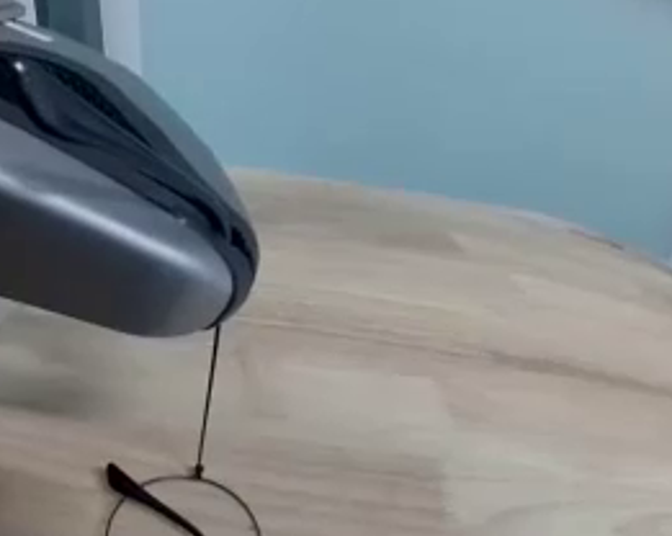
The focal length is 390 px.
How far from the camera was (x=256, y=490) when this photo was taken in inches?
5.36

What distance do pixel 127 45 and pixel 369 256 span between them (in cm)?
84.5

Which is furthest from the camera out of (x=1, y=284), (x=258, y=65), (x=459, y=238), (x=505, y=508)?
(x=258, y=65)

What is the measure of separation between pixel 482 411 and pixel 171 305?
0.191 m

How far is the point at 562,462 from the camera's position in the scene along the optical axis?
189 mm

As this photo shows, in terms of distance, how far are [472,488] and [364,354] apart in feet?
0.318

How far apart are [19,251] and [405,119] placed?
3.250 ft

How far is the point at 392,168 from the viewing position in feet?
3.325

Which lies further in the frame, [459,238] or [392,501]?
[459,238]

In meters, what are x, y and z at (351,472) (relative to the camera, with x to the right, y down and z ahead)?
(0.011, 0.085, 0.156)

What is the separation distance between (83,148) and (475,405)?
0.215m

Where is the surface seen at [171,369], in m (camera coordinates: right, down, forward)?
(-0.085, 0.051, 0.189)

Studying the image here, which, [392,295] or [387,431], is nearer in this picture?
[387,431]

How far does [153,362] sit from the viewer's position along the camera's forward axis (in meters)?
0.192

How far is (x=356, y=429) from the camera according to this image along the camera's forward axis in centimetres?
17.9

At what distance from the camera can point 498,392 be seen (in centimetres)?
22.8

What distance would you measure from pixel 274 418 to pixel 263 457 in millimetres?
24

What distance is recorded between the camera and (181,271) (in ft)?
0.238

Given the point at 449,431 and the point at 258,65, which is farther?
the point at 258,65

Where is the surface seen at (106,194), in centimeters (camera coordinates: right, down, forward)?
(-4.1, -1.6, 6.7)

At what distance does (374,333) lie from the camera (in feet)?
0.840

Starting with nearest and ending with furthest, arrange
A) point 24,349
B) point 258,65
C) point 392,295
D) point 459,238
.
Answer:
point 24,349, point 392,295, point 459,238, point 258,65

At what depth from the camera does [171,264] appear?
0.071 meters
